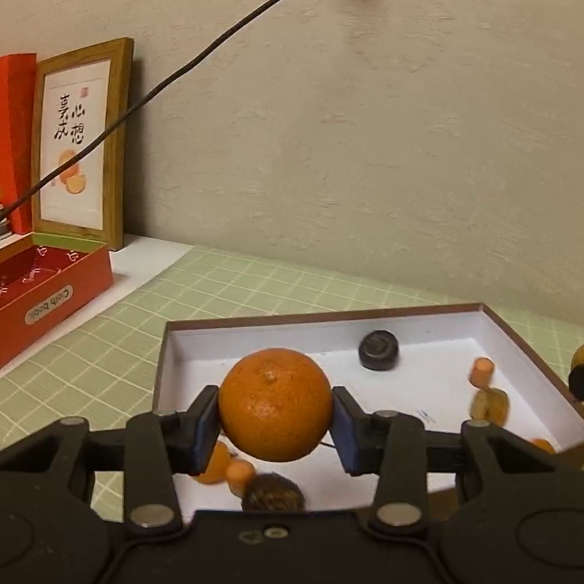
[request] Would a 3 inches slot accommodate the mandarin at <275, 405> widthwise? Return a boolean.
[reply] true
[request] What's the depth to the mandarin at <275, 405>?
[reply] Close to 4.9 inches.
